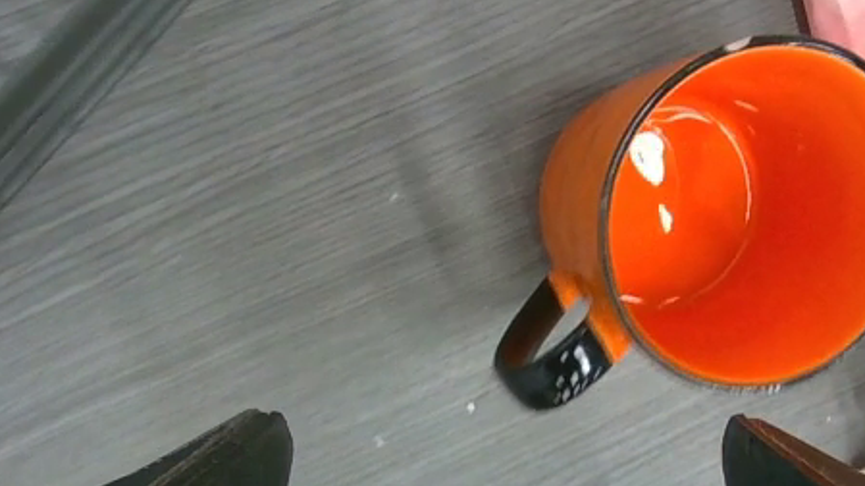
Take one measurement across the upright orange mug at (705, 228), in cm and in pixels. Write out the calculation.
Physical size ~ 8.0 cm
Edges: (688, 59), (721, 386)
Size in the image = sqrt((721 - 688)**2 + (386 - 59)**2) = 329 px
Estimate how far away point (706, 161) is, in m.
0.260
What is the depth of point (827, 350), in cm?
19.9
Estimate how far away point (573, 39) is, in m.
0.249
